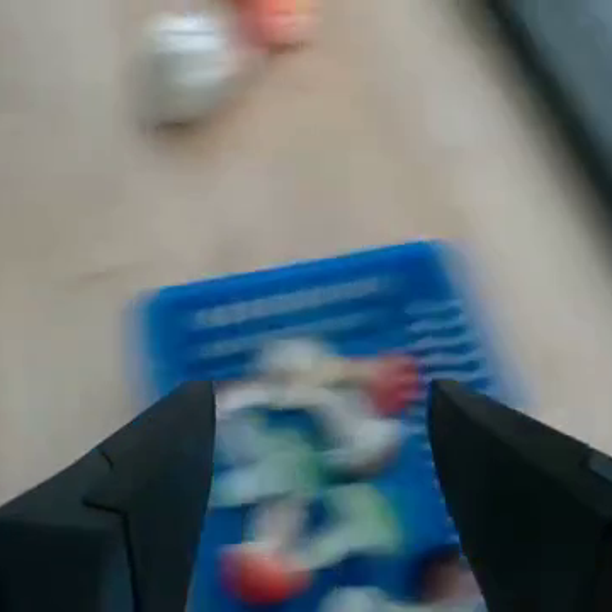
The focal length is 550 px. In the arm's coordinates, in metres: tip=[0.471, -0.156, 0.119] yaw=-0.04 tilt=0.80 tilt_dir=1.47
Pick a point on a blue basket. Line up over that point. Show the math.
Blue basket: at (376, 300)
Where the gripper would land: (285, 474)
Error right in the picture ≈ 0.034 m
Error up in the picture ≈ 0.064 m
Picture right, in the arm's axes = (cos(yaw), sin(yaw)) = (cos(-0.04), sin(-0.04)) = (0.999, -0.040)
Picture up, in the arm's axes = (-sin(yaw), cos(yaw)) = (0.040, 0.999)
Move = error right * picture right + error up * picture up = 0.034 * (0.999, -0.040) + 0.064 * (0.040, 0.999) = (0.037, 0.063) m
Target = tip + move = (0.471, -0.156) + (0.037, 0.063) = (0.508, -0.093) m
Length of the move = sqrt(0.037^2 + 0.063^2) = 0.073 m
Already lined up (within 0.02 m)? 0.073 >= 0.02, so no
